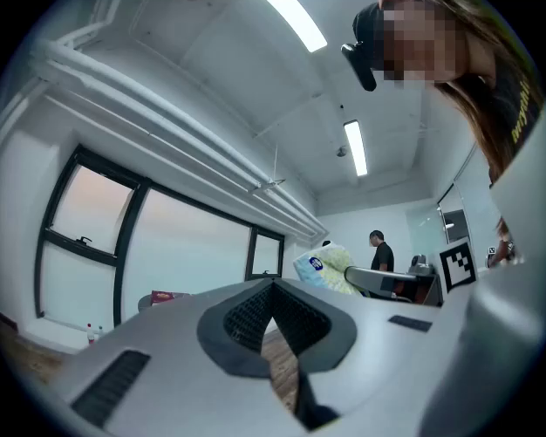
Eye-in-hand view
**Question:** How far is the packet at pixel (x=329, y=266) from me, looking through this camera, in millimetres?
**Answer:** 193 millimetres

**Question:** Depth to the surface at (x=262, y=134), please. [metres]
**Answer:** 2.117 metres

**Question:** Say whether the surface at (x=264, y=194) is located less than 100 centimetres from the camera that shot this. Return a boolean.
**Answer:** false

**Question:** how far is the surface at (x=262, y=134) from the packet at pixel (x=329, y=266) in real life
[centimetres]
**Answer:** 250.6 centimetres

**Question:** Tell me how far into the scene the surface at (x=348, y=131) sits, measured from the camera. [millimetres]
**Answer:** 1450 millimetres

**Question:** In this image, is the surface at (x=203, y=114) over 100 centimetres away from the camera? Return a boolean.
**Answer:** true

